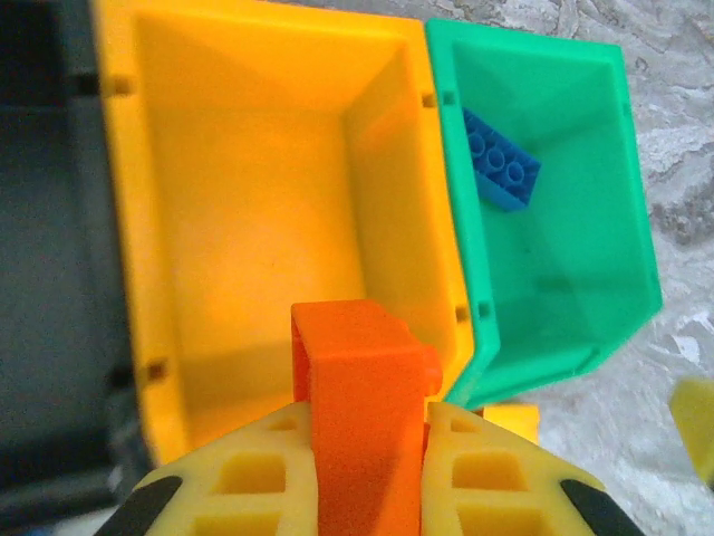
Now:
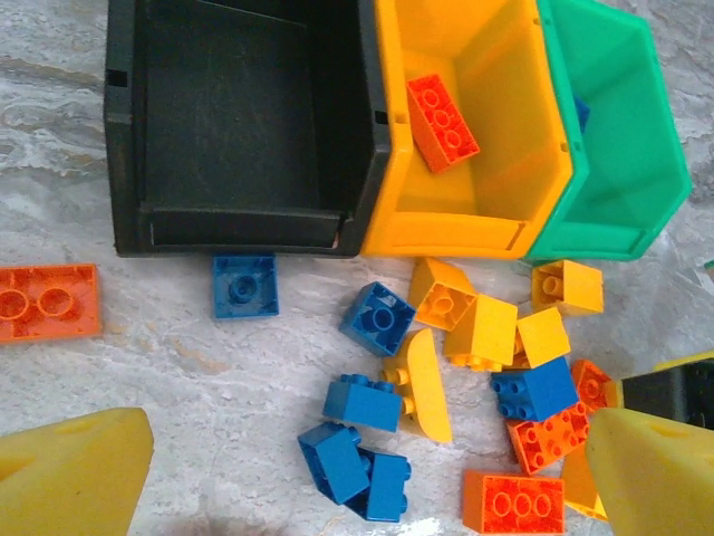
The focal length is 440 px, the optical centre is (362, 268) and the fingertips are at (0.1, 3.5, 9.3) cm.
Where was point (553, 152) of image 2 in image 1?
[448, 322]
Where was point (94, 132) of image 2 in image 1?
out of view
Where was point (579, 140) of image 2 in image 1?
[487, 296]
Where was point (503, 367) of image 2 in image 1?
out of view
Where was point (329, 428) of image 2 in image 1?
out of view
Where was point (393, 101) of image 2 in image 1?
[143, 335]
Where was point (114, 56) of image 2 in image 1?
out of view
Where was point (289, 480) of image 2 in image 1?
out of view
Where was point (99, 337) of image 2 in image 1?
out of view
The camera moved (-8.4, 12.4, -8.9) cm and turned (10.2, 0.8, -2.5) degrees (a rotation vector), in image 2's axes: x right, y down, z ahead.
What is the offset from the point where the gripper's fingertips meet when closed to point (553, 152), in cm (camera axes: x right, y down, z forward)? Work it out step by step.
In image 1: (448, 322)
Lens distortion: small
Corrected for the turn = (448, 322) rotated by (-10.2, -0.8, 2.5) degrees = (441, 408)
Shift in y = 408 - 152 = 256 px
Pixels from centre = 408 - 268 = 140 px
Depth = (focal length * move down - pixels from centre * move ahead) / shift = (440 * 12.4 - 140 * (-8.9)) / 256 = (5456 - (-1246)) / 256 = 6702 / 256 = 26.2 cm
Right of the camera ≈ 11.5 cm
Down from the camera ≈ -7.0 cm
Offset = (right, down, depth) - fingertips = (11.5, -7.0, 26.2) - (0.1, 3.5, 9.3) = (11.4, -10.5, 16.9) cm
Would closing now pinch that exact spot? no
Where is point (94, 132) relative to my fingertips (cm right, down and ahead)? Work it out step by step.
In image 1: out of view, so can't triangulate
Estimated depth ≈ 23.0 cm
Right of the camera ≈ -14.2 cm
Down from the camera ≈ -7.2 cm
Offset = (right, down, depth) - fingertips = (-14.2, -7.2, 23.0) - (0.1, 3.5, 9.3) = (-14.3, -10.7, 13.7) cm
Would closing now pinch that exact spot? no
